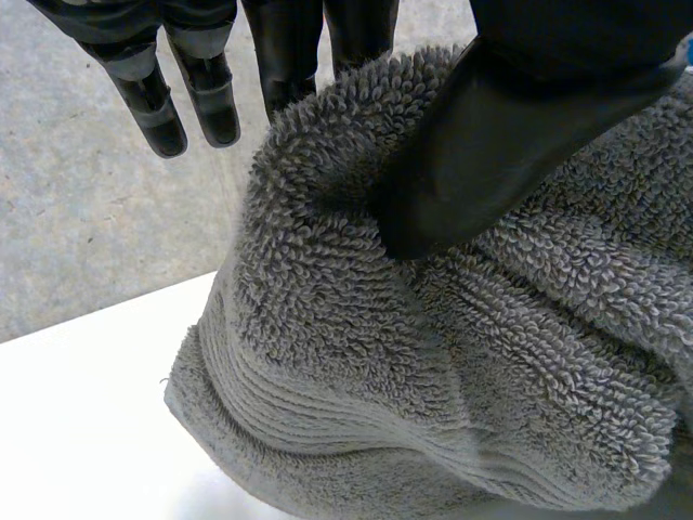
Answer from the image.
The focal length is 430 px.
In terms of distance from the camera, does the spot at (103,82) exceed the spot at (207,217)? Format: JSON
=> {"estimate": false}
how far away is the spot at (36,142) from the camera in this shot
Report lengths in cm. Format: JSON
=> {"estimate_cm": 54.0}
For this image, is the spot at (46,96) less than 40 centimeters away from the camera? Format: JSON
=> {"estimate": false}
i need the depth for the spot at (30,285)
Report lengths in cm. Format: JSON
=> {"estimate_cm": 56.6}
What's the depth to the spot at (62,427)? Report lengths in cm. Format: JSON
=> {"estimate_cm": 38.5}
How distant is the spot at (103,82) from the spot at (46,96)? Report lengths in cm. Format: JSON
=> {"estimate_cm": 7.0}
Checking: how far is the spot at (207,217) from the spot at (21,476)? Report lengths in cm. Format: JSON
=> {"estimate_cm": 40.8}
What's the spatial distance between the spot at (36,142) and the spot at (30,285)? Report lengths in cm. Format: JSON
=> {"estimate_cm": 18.9}
